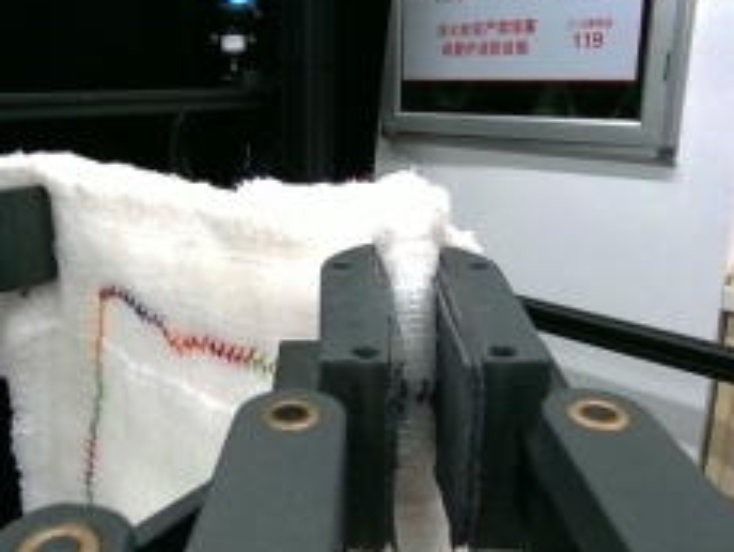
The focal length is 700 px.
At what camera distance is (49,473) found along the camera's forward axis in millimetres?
190

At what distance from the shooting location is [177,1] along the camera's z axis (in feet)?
4.110

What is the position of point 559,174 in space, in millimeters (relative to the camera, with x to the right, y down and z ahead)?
(362, -191, 1324)

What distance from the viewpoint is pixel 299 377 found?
0.276ft

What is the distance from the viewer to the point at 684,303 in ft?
4.023

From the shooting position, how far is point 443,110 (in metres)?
1.450

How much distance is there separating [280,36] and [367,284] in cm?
127.5

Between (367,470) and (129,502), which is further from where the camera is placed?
(129,502)

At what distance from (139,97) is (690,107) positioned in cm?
90.8

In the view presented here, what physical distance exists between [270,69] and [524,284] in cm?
65.6

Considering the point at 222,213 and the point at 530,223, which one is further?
the point at 530,223

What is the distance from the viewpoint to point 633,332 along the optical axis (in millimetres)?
989

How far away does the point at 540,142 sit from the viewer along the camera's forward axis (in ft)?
4.379

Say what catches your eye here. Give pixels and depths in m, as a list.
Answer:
- towel (181, 341): 0.159 m

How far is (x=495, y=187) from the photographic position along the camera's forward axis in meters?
1.420

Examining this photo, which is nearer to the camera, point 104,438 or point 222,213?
point 222,213

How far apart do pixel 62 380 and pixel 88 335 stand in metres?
0.016

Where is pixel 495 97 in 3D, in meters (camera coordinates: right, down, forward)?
(0.251, -0.350, 1.368)
